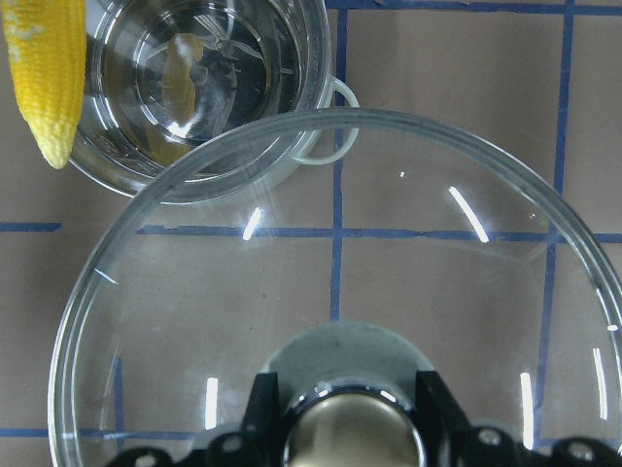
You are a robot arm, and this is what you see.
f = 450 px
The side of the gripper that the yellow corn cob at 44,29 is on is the left.
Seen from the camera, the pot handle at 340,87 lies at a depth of 14.2 in.
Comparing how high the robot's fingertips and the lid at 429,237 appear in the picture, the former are lower.
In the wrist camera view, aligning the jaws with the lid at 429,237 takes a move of 4.5 in to the right and 0.6 in up.
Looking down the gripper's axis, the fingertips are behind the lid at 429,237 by 13.3 in.
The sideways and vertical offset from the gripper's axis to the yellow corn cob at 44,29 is 7.1 in to the left and 6.7 in up.
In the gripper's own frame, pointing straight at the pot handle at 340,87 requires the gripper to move up.
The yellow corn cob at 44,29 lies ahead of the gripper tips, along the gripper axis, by 5.5 in.
